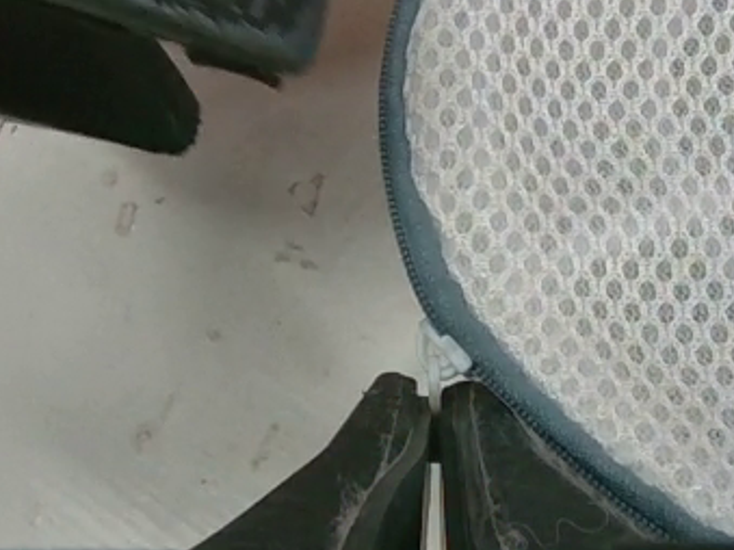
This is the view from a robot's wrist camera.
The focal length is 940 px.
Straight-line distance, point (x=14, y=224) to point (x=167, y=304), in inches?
2.5
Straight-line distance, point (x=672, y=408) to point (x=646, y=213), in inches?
1.2
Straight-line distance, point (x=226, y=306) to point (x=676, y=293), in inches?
7.0
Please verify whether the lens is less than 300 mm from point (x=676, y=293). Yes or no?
Yes.
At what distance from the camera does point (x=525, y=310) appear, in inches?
5.3
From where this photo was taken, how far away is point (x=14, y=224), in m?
0.318
